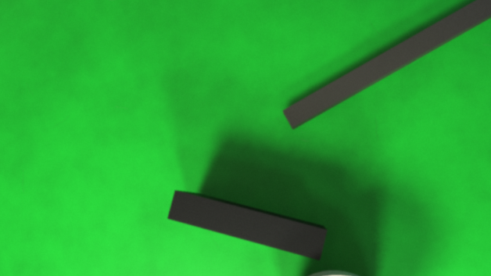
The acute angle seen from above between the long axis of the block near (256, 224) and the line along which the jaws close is 15°.
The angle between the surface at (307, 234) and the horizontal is 0°.
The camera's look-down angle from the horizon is 77°.
